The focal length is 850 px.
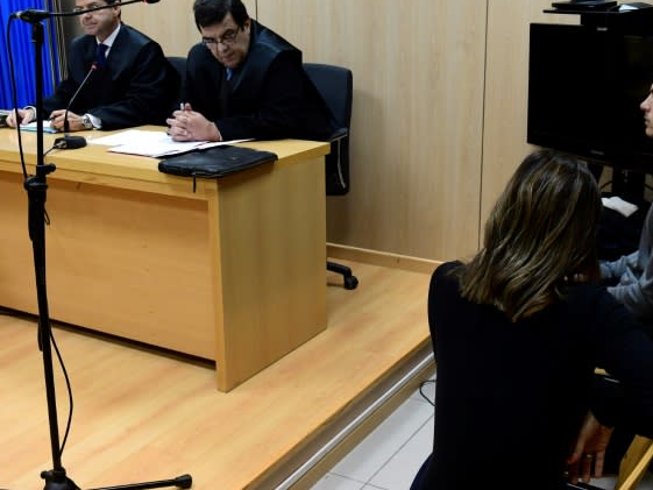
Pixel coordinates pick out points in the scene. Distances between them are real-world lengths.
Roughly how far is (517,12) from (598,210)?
216 cm

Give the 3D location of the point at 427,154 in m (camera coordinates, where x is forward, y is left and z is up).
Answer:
(3.90, -0.47, 0.42)

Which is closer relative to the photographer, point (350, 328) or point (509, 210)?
point (509, 210)

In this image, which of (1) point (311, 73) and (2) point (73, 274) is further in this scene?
(1) point (311, 73)

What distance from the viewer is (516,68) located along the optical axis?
355cm

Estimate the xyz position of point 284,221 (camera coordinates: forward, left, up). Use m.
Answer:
(2.90, 0.14, 0.08)

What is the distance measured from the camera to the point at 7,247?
10.9 feet

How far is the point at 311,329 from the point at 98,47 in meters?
1.57

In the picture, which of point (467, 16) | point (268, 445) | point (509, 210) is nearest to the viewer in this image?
point (509, 210)

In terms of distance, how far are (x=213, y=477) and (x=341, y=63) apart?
7.41ft

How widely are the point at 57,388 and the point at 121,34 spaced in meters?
1.56

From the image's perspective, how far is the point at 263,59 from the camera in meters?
3.18

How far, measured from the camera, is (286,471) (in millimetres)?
2506

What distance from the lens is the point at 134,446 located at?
2.53m

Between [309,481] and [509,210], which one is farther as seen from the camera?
[309,481]

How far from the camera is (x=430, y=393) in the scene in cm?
317

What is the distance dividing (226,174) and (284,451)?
83cm

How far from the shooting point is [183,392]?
111 inches

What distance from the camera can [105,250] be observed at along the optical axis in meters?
3.02

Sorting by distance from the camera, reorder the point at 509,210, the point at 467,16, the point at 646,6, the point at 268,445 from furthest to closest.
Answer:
the point at 467,16, the point at 646,6, the point at 268,445, the point at 509,210

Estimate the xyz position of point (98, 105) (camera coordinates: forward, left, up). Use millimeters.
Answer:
(3711, 987, 606)

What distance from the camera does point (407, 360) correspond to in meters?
3.15

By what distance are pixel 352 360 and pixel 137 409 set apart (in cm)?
76
